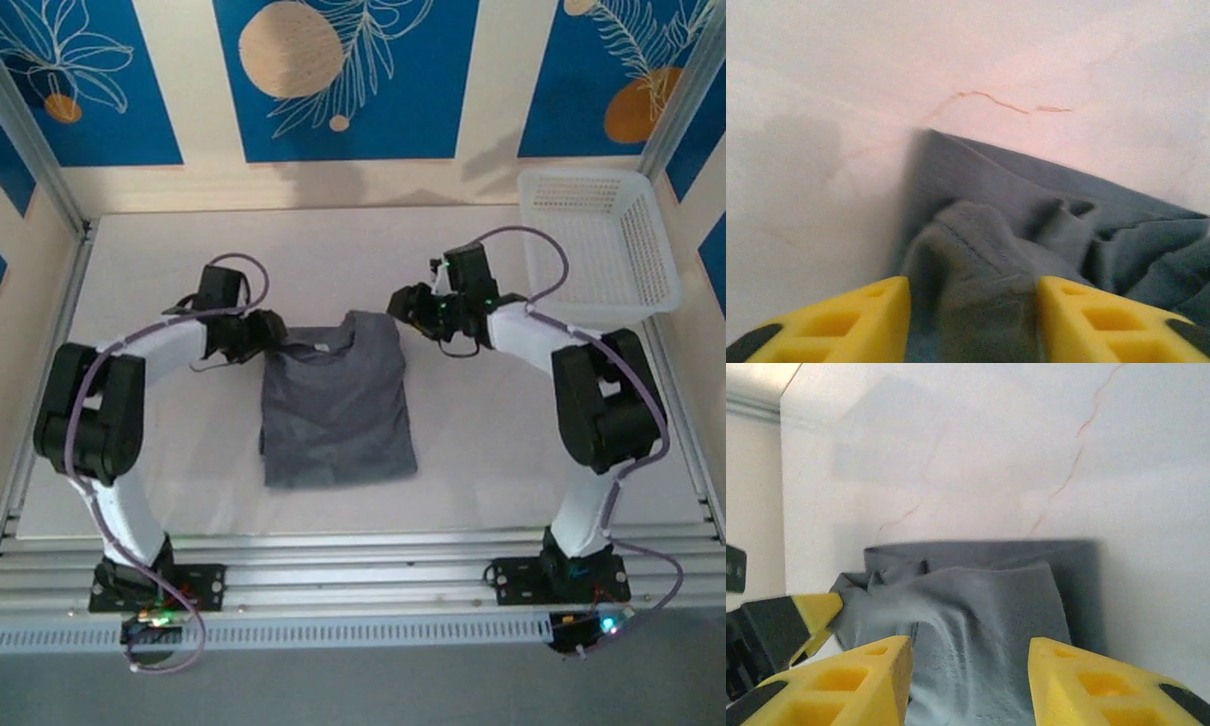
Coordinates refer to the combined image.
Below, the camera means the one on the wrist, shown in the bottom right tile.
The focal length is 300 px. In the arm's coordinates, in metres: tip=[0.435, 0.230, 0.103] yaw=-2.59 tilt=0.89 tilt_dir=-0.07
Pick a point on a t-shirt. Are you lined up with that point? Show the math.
T-shirt: pixel (983, 590)
Where the gripper would land if it went straight down: (1087, 610)
Error right in the picture ≈ -0.035 m
Error up in the picture ≈ 0.011 m
Picture right, in the arm's axes = (cos(yaw), sin(yaw)) = (cos(-2.59), sin(-2.59)) = (-0.852, -0.524)
Picture up, in the arm's axes = (-sin(yaw), cos(yaw)) = (0.524, -0.852)
Move = error right × picture right + error up × picture up = -0.035 × (-0.852, -0.524) + 0.011 × (0.524, -0.852) = (0.036, 0.009) m
Goal = tip + move = (0.435, 0.230) + (0.036, 0.009) = (0.471, 0.239) m
Length of the move = √(0.036² + 0.009²) = 0.037 m
Lined up (within 0.02 m)? 0.037 ≥ 0.02, so no
